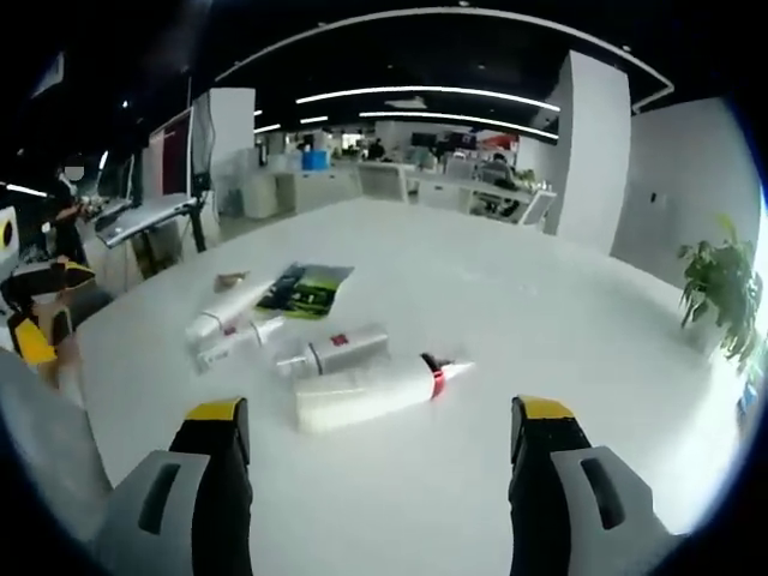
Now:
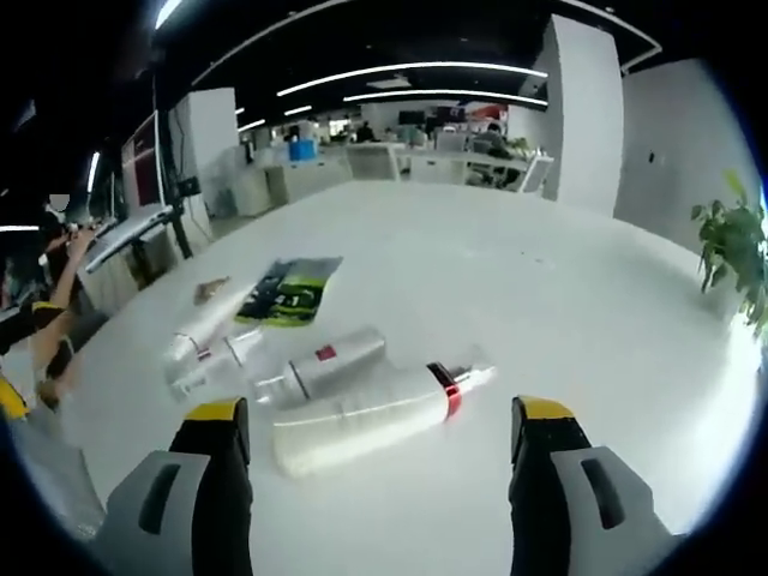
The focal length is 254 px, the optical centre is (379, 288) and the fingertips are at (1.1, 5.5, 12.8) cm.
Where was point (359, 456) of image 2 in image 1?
[365, 422]
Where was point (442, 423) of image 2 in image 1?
[429, 400]
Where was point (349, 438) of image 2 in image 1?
[357, 408]
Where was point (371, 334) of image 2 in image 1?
[377, 329]
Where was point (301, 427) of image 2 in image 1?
[315, 397]
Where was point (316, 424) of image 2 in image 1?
[327, 395]
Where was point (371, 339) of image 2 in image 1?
[377, 333]
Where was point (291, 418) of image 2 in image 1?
[307, 387]
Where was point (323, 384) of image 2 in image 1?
[335, 362]
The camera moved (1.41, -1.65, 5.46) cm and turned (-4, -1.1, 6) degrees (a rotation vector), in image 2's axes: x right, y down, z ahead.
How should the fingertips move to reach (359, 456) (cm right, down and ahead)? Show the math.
In image 1: (365, 422)
Lens distortion: too large to triangulate
Depth ≈ 15.1 cm
Right of the camera ≈ -1.4 cm
Down from the camera ≈ 11.9 cm
Offset = (right, down, depth) − fingertips = (-1.4, 11.9, 15.1) − (1.1, 5.5, 12.8) = (-2.5, 6.4, 2.3) cm
If I closed now, would that point be between the fingertips? no
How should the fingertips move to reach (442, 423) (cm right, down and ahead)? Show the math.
In image 1: (429, 400)
Lens distortion: too large to triangulate
Depth ≈ 17.0 cm
Right of the camera ≈ 4.7 cm
Down from the camera ≈ 10.2 cm
Offset = (right, down, depth) − fingertips = (4.7, 10.2, 17.0) − (1.1, 5.5, 12.8) = (3.6, 4.7, 4.2) cm
If I closed now, would that point be between the fingertips? no
